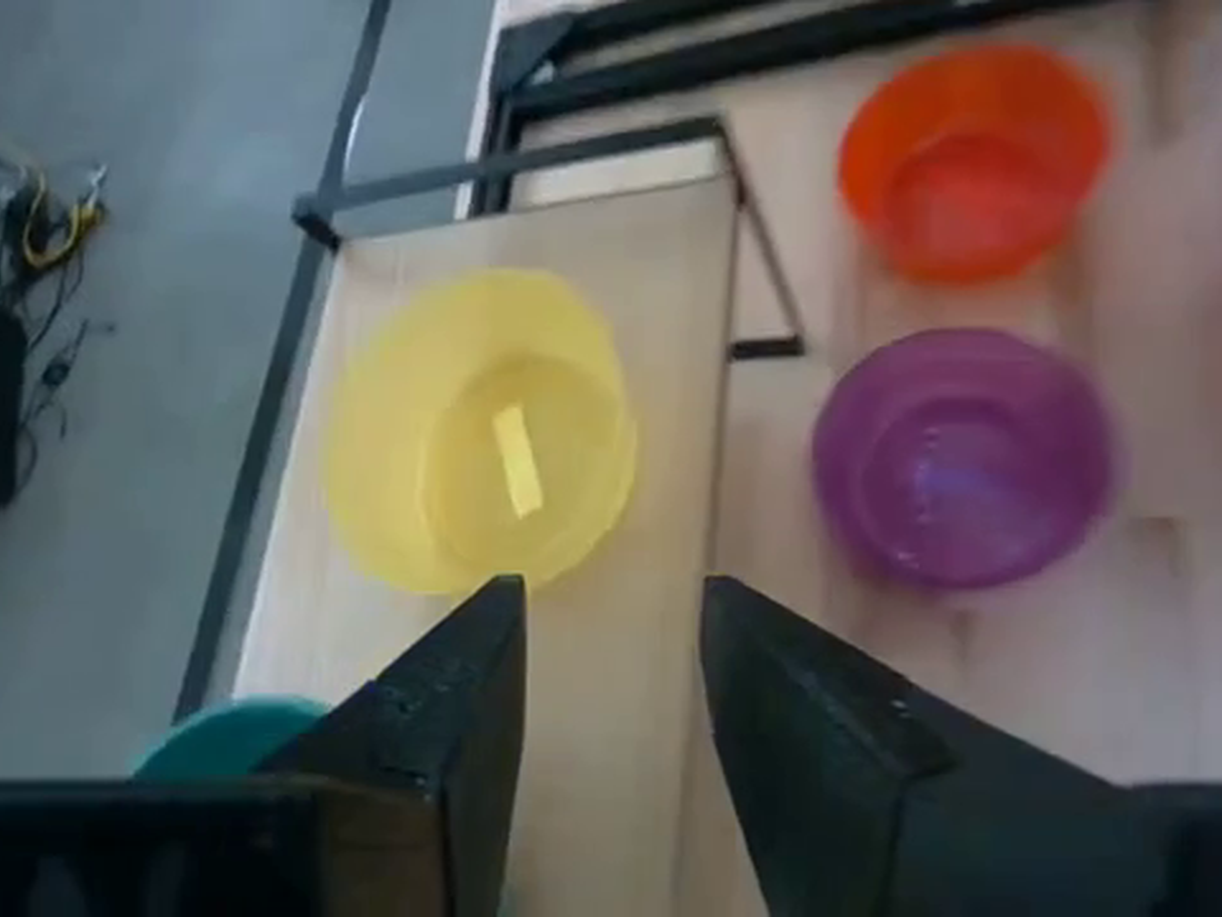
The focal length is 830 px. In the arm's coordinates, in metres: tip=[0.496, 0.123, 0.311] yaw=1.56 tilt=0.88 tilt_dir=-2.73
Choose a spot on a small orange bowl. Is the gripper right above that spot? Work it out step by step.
Small orange bowl: pixel (976, 141)
Going straight down, the gripper lands at: (878, 777)
Offset right in the picture ≈ 0.103 m
Offset up in the picture ≈ 0.310 m
Picture right, in the arm's axes = (cos(yaw), sin(yaw)) = (cos(1.56), sin(1.56)) = (0.011, 1.000)
Picture up, in the arm's axes = (-sin(yaw), cos(yaw)) = (-1.000, 0.011)
Move = offset right × picture right + offset up × picture up = 0.103 × (0.011, 1.000) + 0.310 × (-1.000, 0.011) = (-0.309, 0.106) m
Goal = tip + move = (0.496, 0.123) + (-0.309, 0.106) = (0.187, 0.229) m
Distance to move = √((-0.309)² + 0.106²) = 0.327 m
Lined up (within 0.02 m)? 0.327 ≥ 0.02, so no
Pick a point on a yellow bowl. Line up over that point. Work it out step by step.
Yellow bowl: pixel (484, 431)
Going straight down, the gripper lands at: (878, 777)
Offset right in the picture ≈ -0.110 m
Offset up in the picture ≈ 0.121 m
Picture right, in the arm's axes = (cos(yaw), sin(yaw)) = (cos(1.56), sin(1.56)) = (0.011, 1.000)
Picture up, in the arm's axes = (-sin(yaw), cos(yaw)) = (-1.000, 0.011)
Move = offset right × picture right + offset up × picture up = -0.110 × (0.011, 1.000) + 0.121 × (-1.000, 0.011) = (-0.122, -0.109) m
Goal = tip + move = (0.496, 0.123) + (-0.122, -0.109) = (0.374, 0.014) m
Distance to move = √((-0.122)² + (-0.109)²) = 0.164 m
Already lined up (within 0.02 m)? 0.164 ≥ 0.02, so no
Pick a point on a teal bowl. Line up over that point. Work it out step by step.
Teal bowl: pixel (222, 739)
Going straight down, the gripper lands at: (878, 777)
Offset right in the picture ≈ -0.168 m
Offset up in the picture ≈ 0.001 m
Picture right, in the arm's axes = (cos(yaw), sin(yaw)) = (cos(1.56), sin(1.56)) = (0.011, 1.000)
Picture up, in the arm's axes = (-sin(yaw), cos(yaw)) = (-1.000, 0.011)
Move = offset right × picture right + offset up × picture up = -0.168 × (0.011, 1.000) + 0.001 × (-1.000, 0.011) = (-0.003, -0.168) m
Goal = tip + move = (0.496, 0.123) + (-0.003, -0.168) = (0.493, -0.045) m
Distance to move = √((-0.003)² + (-0.168)²) = 0.168 m
Already lined up (within 0.02 m)? 0.168 ≥ 0.02, so no
